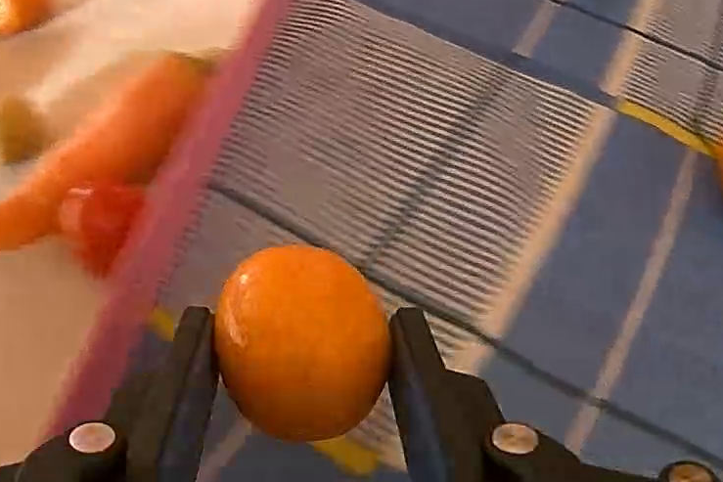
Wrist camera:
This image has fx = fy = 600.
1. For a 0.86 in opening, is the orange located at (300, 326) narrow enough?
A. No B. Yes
A
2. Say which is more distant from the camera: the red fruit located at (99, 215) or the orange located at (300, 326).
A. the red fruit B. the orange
A
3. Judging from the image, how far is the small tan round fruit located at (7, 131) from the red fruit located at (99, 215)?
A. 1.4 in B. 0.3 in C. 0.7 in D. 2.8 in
D
